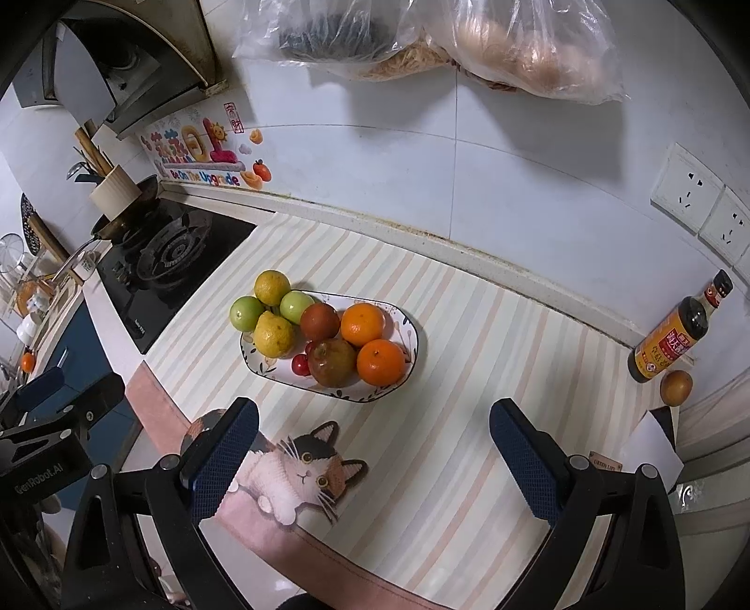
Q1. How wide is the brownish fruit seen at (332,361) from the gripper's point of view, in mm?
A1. Approx. 60 mm.

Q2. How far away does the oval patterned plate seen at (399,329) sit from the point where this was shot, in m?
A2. Approx. 0.414 m.

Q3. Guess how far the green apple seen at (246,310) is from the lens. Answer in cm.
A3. Approx. 39.1 cm.

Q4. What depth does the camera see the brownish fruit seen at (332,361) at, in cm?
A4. Approx. 35.0 cm.

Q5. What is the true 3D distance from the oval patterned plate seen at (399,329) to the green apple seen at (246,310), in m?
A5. Approx. 0.224 m.

